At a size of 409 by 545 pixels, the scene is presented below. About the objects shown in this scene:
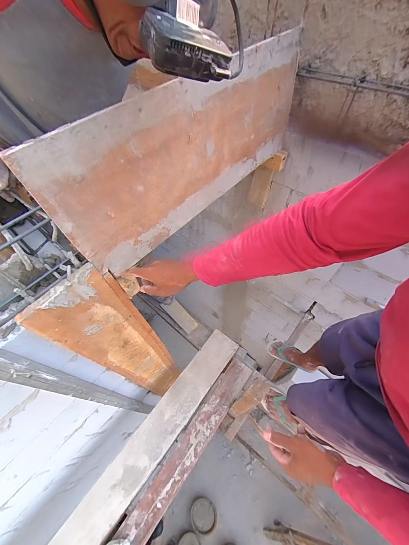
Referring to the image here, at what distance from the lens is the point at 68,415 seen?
2.457 ft

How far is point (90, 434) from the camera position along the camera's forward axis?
0.983m

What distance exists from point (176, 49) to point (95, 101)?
1.233 feet

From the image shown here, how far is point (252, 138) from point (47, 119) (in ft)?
1.770

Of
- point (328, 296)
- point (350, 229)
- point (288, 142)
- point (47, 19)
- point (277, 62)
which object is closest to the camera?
point (350, 229)

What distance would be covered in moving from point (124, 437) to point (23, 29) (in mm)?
1756

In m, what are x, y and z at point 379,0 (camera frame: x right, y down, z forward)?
(0.458, -0.714, 0.583)

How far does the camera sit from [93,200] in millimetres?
402

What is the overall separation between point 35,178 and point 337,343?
938 mm

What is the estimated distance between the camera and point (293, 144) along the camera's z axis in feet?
2.701

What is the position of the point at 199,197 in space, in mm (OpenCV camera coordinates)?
(-14, -211, 620)

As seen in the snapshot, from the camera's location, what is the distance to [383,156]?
683mm

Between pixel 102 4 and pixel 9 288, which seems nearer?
pixel 102 4

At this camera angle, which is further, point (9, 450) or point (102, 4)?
point (9, 450)

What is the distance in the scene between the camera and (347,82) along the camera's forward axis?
0.709 metres

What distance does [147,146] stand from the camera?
42.4 centimetres

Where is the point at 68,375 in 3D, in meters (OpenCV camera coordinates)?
(-0.380, 0.286, 0.616)

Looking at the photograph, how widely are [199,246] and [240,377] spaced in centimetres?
108.8

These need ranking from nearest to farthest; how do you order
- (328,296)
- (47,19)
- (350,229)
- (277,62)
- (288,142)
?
(350,229) → (47,19) → (277,62) → (288,142) → (328,296)

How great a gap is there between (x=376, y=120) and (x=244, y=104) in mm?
489

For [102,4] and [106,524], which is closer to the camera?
[102,4]

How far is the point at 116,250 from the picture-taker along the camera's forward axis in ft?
1.643

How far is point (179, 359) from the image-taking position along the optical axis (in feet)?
7.327
